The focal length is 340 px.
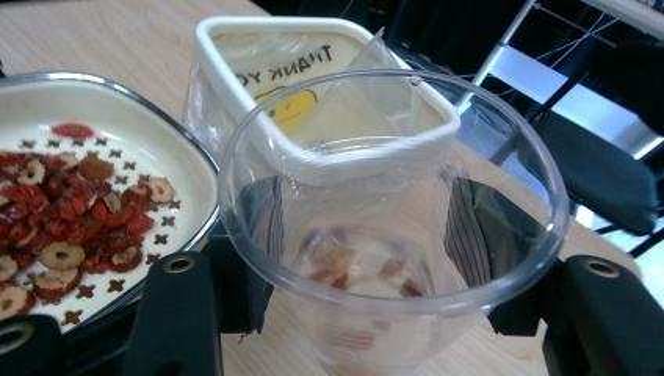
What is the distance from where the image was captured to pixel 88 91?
19.0 centimetres

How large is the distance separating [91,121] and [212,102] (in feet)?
0.228

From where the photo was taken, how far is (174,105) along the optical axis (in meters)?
0.382

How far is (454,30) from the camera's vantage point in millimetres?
1947

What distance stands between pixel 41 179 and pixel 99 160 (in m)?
0.036

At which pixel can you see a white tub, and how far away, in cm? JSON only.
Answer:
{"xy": [234, 35], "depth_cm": 25.4}

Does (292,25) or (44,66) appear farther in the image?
(44,66)

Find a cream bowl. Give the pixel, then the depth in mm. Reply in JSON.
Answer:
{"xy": [184, 149], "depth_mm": 185}

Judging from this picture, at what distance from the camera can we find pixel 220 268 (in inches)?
3.01

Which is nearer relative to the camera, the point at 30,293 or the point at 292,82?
the point at 30,293

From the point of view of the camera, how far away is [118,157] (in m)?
0.194

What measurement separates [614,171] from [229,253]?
119.2 centimetres

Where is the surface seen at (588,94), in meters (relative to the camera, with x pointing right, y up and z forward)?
(1.153, 0.417, 1.517)

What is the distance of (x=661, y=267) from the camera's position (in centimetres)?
143.2

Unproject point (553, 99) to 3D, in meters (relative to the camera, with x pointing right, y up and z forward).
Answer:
(0.566, 0.224, 0.861)

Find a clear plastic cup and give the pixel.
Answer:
(392, 304)

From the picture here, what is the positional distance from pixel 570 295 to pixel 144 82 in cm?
44.4

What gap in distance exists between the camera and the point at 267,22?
26.3cm

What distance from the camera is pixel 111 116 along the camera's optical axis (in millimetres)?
197

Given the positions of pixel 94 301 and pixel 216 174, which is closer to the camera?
pixel 94 301
